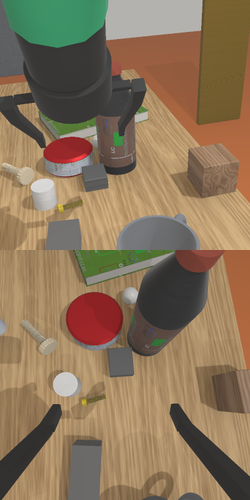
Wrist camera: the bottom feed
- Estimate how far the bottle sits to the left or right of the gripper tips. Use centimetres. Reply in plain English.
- It comes to 4.6 centimetres right.
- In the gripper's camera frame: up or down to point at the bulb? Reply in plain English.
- The answer is up.
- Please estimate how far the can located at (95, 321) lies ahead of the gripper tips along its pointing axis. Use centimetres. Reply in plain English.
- The can located at (95, 321): 13.7 centimetres.
